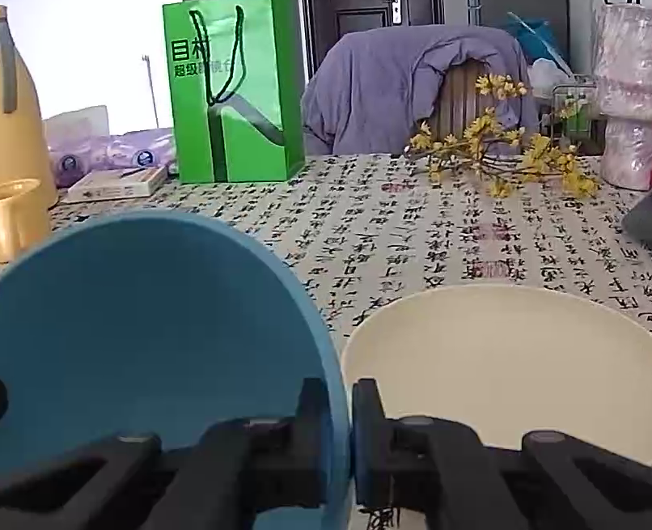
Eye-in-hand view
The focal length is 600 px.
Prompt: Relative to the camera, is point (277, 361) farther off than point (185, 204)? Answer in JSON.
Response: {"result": false}

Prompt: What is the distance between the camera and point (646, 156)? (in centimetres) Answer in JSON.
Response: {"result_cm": 67.6}

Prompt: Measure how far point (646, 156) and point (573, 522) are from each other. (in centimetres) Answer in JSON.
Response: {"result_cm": 73.6}

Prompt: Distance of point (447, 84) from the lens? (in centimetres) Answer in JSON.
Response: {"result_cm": 135.1}

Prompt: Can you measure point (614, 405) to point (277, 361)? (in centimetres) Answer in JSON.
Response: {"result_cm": 23.9}

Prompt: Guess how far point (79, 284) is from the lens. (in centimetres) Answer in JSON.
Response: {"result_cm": 17.7}

